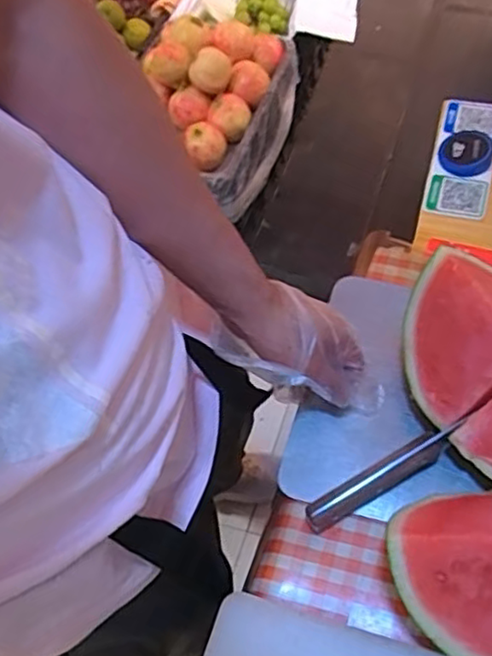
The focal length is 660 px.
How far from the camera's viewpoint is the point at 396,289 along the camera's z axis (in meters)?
0.639

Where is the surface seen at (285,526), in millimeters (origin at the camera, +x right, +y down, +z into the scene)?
(34, 165, 533)

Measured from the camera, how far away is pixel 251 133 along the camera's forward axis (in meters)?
1.479

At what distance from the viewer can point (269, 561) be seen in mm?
520

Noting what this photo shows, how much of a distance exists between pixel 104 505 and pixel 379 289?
36.3cm

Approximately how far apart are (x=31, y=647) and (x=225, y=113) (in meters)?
1.248

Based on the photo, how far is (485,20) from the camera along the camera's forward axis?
80.86 inches

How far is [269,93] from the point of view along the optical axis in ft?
5.079

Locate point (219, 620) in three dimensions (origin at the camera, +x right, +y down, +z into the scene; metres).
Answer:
(-0.018, 0.216, 0.472)

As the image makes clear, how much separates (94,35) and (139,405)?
20.5 cm

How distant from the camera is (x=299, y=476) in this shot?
54.5 centimetres

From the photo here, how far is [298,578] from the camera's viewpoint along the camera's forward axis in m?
0.509

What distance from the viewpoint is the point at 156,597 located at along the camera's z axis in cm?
51.2

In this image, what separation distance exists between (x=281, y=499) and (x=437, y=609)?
16.4cm

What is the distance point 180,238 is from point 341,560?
0.280 meters

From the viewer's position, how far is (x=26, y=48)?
369 millimetres

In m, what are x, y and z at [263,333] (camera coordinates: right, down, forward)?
(0.015, 0.006, 0.492)
